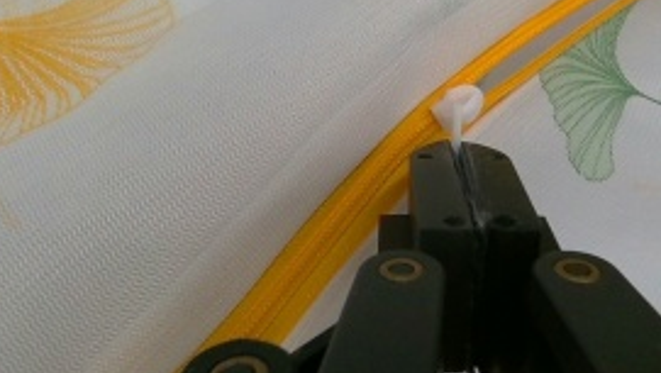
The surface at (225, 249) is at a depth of 0.104m.
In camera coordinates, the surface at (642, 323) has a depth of 0.057m.
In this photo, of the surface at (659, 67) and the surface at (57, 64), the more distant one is the surface at (659, 67).
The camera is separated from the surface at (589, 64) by 0.154m.
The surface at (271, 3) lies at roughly 0.124m from the camera.
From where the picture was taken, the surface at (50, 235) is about 0.097m away.
